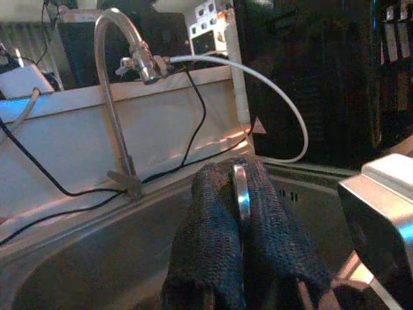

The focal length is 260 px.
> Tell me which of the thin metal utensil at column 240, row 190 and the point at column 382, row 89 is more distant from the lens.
the point at column 382, row 89
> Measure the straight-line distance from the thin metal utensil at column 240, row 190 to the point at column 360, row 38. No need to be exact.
approx. 444 mm
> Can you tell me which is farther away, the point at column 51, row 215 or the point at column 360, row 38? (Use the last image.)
the point at column 51, row 215
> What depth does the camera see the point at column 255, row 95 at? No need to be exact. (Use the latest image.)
approx. 596 mm
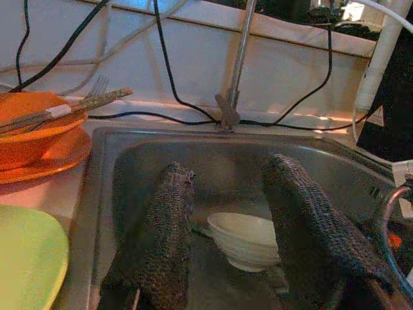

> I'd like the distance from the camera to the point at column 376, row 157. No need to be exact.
approx. 546 mm
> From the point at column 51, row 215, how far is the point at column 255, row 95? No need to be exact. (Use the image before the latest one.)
approx. 484 mm
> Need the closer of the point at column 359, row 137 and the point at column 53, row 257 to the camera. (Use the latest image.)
the point at column 53, row 257
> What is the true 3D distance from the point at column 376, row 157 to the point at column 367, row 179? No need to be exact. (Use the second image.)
approx. 90 mm
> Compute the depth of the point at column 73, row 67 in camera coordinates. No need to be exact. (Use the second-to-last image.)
approx. 554 mm
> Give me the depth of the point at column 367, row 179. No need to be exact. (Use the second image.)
approx. 488 mm
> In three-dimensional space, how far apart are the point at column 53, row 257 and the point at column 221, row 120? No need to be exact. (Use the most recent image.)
approx. 399 mm
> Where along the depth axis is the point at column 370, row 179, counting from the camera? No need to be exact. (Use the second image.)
approx. 485 mm
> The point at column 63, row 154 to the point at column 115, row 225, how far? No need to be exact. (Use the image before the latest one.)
approx. 167 mm
